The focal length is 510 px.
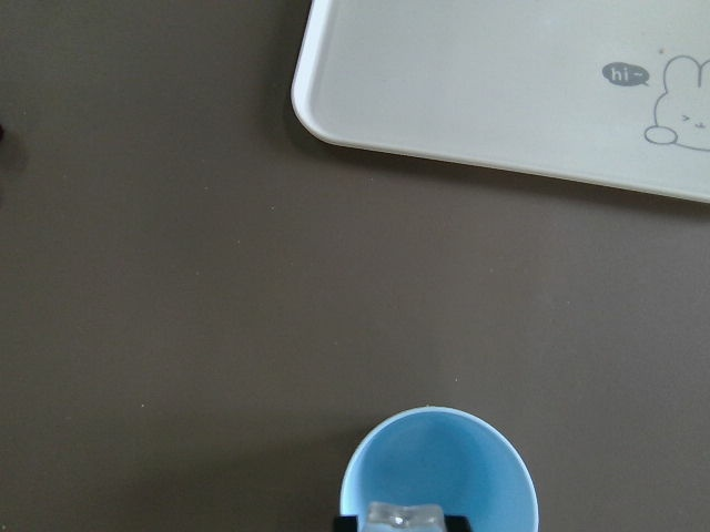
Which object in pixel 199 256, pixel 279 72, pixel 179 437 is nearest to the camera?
pixel 179 437

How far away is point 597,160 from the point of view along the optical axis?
0.308m

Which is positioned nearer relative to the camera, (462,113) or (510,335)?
(510,335)

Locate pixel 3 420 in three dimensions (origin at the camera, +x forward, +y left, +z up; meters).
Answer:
(0.299, 0.206, -0.092)

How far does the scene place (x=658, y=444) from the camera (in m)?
0.275

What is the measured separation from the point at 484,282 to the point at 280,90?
6.98 inches

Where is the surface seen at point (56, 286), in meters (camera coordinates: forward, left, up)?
(0.314, 0.184, -0.014)

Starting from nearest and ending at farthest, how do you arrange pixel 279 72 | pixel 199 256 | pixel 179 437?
pixel 179 437 → pixel 199 256 → pixel 279 72

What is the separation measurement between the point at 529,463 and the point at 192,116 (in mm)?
290

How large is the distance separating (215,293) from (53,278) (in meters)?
0.103

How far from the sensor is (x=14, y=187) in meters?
0.330

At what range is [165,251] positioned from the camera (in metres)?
0.315

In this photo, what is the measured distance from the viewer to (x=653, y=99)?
0.314 meters

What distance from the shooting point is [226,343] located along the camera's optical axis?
0.301m

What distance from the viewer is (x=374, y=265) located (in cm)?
30.5

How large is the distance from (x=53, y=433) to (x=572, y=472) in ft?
0.959

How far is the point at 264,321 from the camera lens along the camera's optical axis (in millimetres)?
302

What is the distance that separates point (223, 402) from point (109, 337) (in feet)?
0.264

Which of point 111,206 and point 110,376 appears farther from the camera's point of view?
point 111,206

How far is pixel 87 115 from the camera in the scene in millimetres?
337

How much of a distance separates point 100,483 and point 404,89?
29.5 centimetres

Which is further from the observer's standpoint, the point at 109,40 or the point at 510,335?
the point at 109,40

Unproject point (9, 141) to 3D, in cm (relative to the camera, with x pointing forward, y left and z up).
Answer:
(33.7, 22.8, 8.1)
